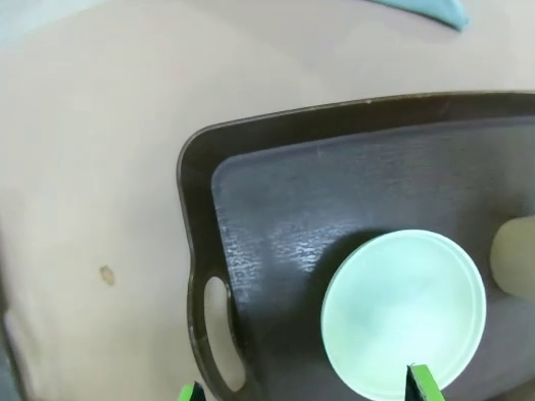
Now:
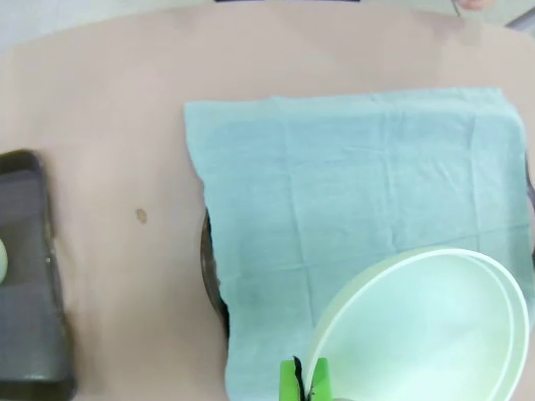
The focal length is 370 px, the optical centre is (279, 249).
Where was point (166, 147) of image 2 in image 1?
[134, 175]
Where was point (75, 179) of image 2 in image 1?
[21, 231]
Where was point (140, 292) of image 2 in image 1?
[122, 372]
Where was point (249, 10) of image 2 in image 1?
out of view
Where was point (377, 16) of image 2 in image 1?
out of view
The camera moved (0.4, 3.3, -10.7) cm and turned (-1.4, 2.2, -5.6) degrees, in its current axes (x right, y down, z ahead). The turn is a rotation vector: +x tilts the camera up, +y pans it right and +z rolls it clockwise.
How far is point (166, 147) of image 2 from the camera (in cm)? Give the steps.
Match in image 1: (134, 175)
Lens distortion: too large to triangulate
Depth by eye ≈ 36.1 cm
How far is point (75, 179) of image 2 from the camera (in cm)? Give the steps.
Match in image 1: (21, 231)
Lens distortion: too large to triangulate
Depth by eye ≈ 34.0 cm
